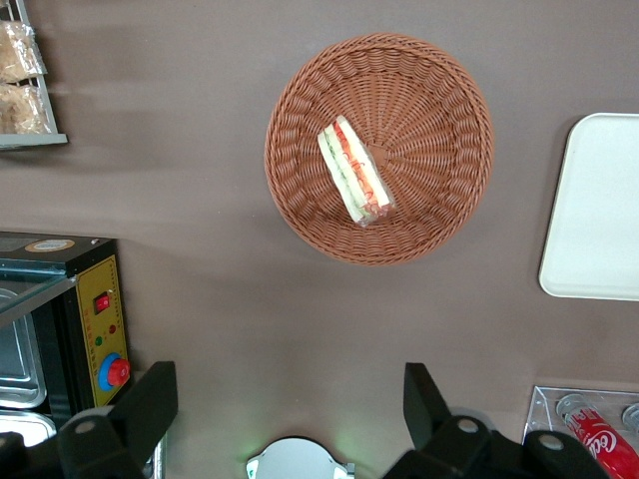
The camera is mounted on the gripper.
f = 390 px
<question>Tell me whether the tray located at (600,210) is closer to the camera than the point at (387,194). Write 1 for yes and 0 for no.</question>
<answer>0</answer>
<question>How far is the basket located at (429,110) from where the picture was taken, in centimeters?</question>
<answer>I'd estimate 52 cm.</answer>
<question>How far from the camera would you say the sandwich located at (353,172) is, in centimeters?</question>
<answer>Roughly 47 cm.</answer>
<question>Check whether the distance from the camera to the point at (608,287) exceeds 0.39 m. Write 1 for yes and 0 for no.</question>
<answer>1</answer>
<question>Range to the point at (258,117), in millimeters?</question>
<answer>About 552 mm.</answer>
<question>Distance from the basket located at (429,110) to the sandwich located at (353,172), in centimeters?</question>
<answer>Close to 15 cm.</answer>
